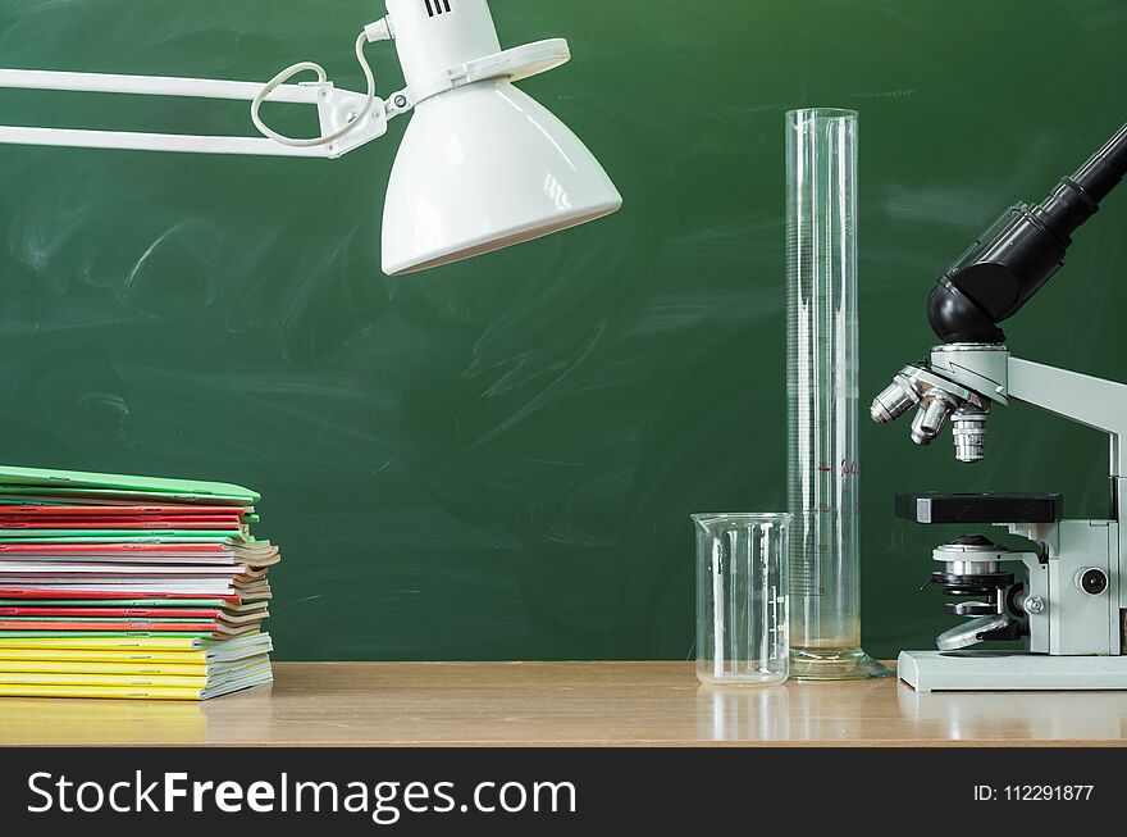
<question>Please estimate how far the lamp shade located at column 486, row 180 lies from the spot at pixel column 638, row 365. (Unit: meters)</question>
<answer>0.592 meters</answer>
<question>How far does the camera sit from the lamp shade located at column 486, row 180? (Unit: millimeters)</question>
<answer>1396 millimeters</answer>
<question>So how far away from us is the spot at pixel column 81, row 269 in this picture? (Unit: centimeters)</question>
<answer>196.2 centimeters</answer>
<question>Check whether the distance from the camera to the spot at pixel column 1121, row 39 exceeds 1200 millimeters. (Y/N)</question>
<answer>Y</answer>
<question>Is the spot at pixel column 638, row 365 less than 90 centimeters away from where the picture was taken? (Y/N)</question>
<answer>N</answer>
